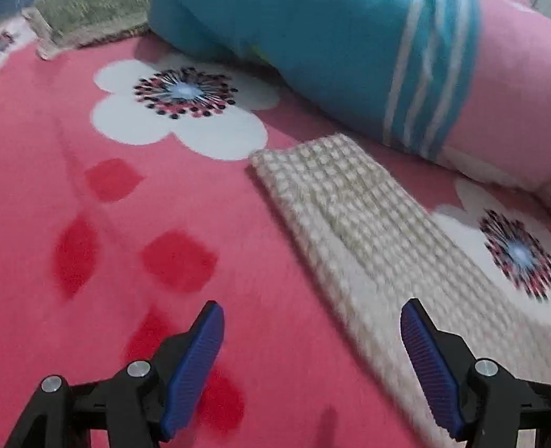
how far is it the spot at pixel (243, 246) to the spot at pixel (323, 249)
[inches] Format: JSON
Answer: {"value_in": 2.2}
How do the spot at pixel (96, 189) and the spot at pixel (248, 364) compare, which is closer to the camera? Format: JSON
Answer: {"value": "spot at pixel (248, 364)"}
Work out how far the spot at pixel (243, 246) is from the camera's viewpoint. [inches] Format: JSON
Answer: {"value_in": 9.0}
The spot at pixel (77, 149) is how far from the camera in inches? Format: JSON
Answer: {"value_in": 9.8}
The spot at pixel (323, 249) vs the spot at pixel (322, 156), which is nearer the lens? Format: JSON
Answer: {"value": "spot at pixel (323, 249)"}
If I'm looking through this camera, how far away is the spot at pixel (501, 62) in inches? Format: JSON
Answer: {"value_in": 8.6}
Could you work out the distance between the spot at pixel (322, 156) and the spot at pixel (96, 189) in inches? Format: JSON
Answer: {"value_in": 7.8}
